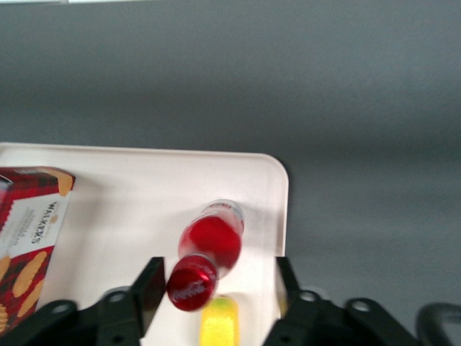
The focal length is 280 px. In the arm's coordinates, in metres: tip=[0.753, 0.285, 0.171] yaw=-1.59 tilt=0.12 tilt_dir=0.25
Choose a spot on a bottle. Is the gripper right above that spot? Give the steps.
Bottle: pixel (210, 241)
Where the gripper would land: (217, 265)
Gap right in the picture ≈ -0.008 m
Gap up in the picture ≈ 0.005 m
Picture right, in the arm's axes = (cos(yaw), sin(yaw)) = (cos(-1.59), sin(-1.59)) = (-0.019, -1.000)
Picture up, in the arm's axes = (-sin(yaw), cos(yaw)) = (1.000, -0.019)
Move = gap right * picture right + gap up * picture up = -0.008 * (-0.019, -1.000) + 0.005 * (1.000, -0.019) = (0.005, 0.008) m
Goal = tip + move = (0.753, 0.285) + (0.005, 0.008) = (0.758, 0.293) m
Length of the move = sqrt(0.005^2 + 0.008^2) = 0.009 m
Lined up (within 0.02 m)? 0.009 < 0.02, so yes
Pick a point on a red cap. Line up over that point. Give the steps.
Red cap: pixel (191, 285)
Where the gripper would land: (217, 265)
Gap right in the picture ≈ -0.014 m
Gap up in the picture ≈ -0.007 m
Picture right, in the arm's axes = (cos(yaw), sin(yaw)) = (cos(-1.59), sin(-1.59)) = (-0.019, -1.000)
Picture up, in the arm's axes = (-sin(yaw), cos(yaw)) = (1.000, -0.019)
Move = gap right * picture right + gap up * picture up = -0.014 * (-0.019, -1.000) + (-0.007) * (1.000, -0.019) = (-0.007, 0.014) m
Goal = tip + move = (0.753, 0.285) + (-0.007, 0.014) = (0.746, 0.299) m
Length of the move = sqrt((-0.007)^2 + 0.014^2) = 0.016 m
Already lined up (within 0.02 m)? 0.016 < 0.02, so yes
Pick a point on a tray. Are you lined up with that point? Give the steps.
Tray: pixel (137, 197)
Where the gripper would land: (217, 265)
Gap right in the picture ≈ -0.116 m
Gap up in the picture ≈ 0.023 m
Picture right, in the arm's axes = (cos(yaw), sin(yaw)) = (cos(-1.59), sin(-1.59)) = (-0.019, -1.000)
Picture up, in the arm's axes = (-sin(yaw), cos(yaw)) = (1.000, -0.019)
Move = gap right * picture right + gap up * picture up = -0.116 * (-0.019, -1.000) + 0.023 * (1.000, -0.019) = (0.025, 0.116) m
Goal = tip + move = (0.753, 0.285) + (0.025, 0.116) = (0.778, 0.401) m
Length of the move = sqrt(0.025^2 + 0.116^2) = 0.119 m
Lined up (within 0.02 m)? 0.119 >= 0.02, so no
